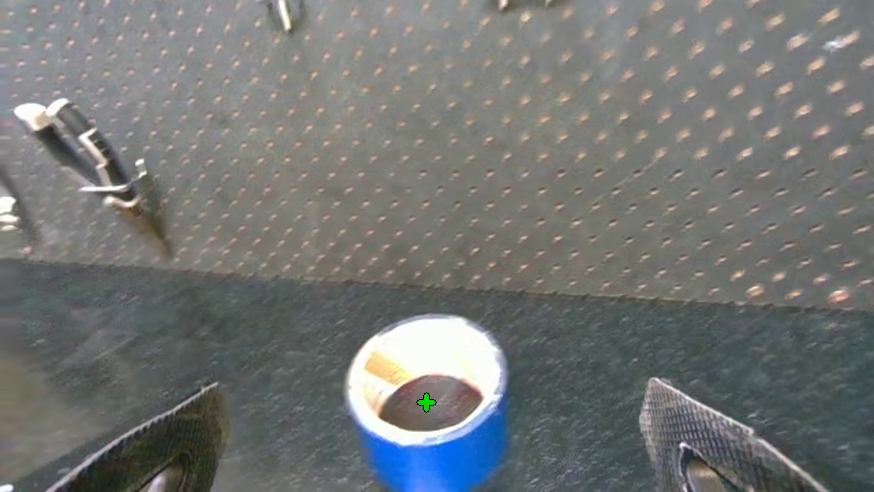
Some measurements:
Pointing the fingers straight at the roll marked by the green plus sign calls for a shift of 0.3 in left and 6.0 in down.
